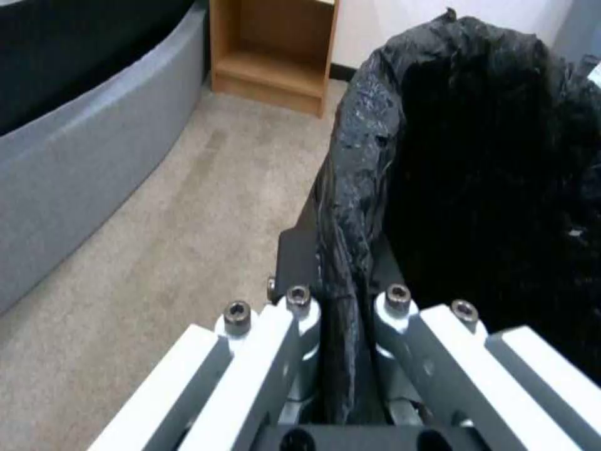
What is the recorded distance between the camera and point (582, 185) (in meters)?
0.188

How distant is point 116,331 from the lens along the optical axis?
0.493m

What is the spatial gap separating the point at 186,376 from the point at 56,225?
1.981ft

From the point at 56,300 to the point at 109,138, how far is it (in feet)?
0.788

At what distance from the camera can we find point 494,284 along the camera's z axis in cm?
23.8

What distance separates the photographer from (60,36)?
0.503 metres

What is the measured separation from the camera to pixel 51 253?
526 mm

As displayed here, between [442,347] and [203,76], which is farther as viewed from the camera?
[203,76]

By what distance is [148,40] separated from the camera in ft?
2.393

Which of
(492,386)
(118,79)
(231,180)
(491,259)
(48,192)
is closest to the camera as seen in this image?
(492,386)

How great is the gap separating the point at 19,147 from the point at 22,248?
120 millimetres

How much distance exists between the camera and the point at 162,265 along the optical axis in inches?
23.08

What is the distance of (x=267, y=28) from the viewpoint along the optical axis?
4.054 feet

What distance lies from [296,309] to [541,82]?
0.168 metres

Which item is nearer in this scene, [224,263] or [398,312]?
[398,312]

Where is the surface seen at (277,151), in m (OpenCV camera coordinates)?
(-0.071, -0.158, 0.893)

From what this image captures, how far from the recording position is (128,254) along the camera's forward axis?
1.934 feet

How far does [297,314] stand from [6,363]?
0.563 meters

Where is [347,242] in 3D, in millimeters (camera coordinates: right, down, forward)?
(15, 4, 101)

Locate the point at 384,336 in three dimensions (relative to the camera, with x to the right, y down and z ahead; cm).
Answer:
(2.4, 2.5, 9.0)

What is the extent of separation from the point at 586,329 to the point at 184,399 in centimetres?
26.2

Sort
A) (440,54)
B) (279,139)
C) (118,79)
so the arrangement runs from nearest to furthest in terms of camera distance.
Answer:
(440,54) → (118,79) → (279,139)

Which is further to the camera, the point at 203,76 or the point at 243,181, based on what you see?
the point at 203,76
